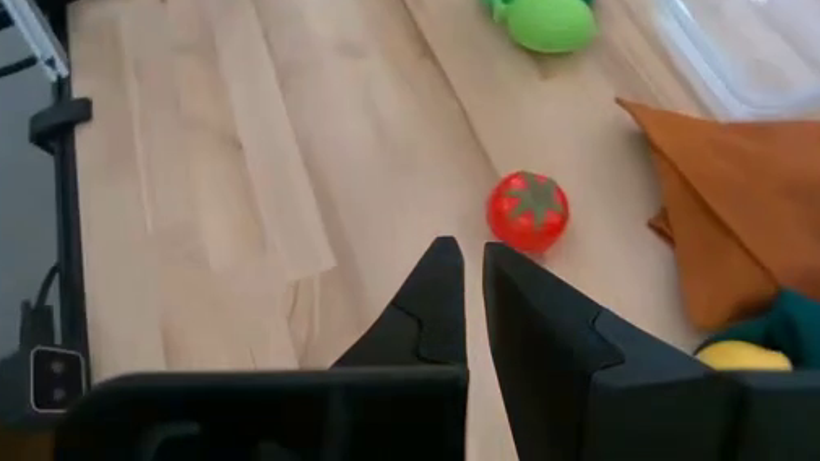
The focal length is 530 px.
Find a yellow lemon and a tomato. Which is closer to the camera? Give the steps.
Yellow lemon: at (726, 354), depth ≈ 29.2 cm
Tomato: at (526, 208), depth ≈ 33.7 cm
Depths: 29.2 < 33.7
Closer to the camera: yellow lemon
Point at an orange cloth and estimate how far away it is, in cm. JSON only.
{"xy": [780, 187], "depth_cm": 31.5}
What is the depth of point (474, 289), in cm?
8.2
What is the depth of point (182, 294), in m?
0.40
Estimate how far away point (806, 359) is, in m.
0.28
